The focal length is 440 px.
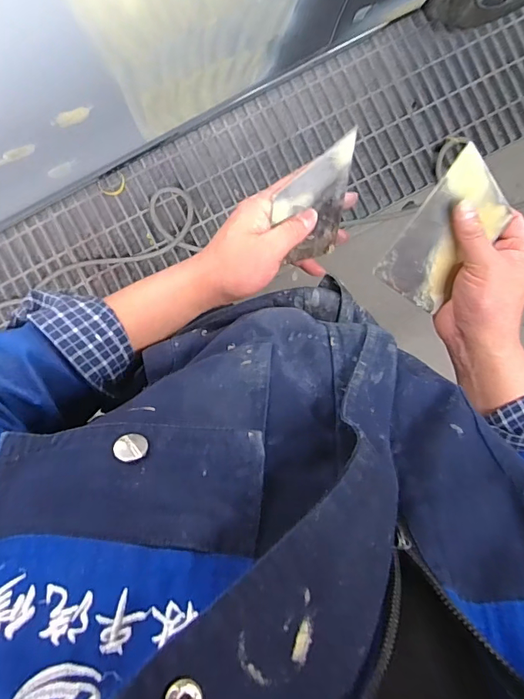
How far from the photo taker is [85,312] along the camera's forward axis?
13.03 inches

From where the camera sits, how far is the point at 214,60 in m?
0.816

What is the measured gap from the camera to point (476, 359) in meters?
0.372

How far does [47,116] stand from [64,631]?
806mm

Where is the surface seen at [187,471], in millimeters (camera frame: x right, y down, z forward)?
(-32, 52, 186)

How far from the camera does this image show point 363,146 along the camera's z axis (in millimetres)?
1330

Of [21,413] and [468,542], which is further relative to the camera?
[21,413]

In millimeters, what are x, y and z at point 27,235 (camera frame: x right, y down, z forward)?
(-715, -347, 1346)

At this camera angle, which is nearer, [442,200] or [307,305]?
[442,200]

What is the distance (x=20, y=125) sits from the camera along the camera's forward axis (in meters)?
0.720

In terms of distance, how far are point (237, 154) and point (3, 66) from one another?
2.632 feet

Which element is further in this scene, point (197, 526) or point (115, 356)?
point (115, 356)

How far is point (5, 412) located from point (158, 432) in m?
0.166

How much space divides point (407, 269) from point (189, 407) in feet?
0.785

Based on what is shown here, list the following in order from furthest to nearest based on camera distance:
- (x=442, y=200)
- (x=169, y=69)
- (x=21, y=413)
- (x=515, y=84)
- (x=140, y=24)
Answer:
(x=515, y=84) > (x=169, y=69) > (x=140, y=24) > (x=442, y=200) > (x=21, y=413)

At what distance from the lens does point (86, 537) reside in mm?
163

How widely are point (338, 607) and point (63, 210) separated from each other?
143.3 centimetres

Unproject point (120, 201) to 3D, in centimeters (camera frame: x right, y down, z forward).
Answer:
(-43.7, -45.7, 135.9)

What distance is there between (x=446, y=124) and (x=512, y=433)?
1244mm

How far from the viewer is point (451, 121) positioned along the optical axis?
1305mm

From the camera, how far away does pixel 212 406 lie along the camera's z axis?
235 millimetres

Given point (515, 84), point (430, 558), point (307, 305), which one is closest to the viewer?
point (430, 558)

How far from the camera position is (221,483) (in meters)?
0.185
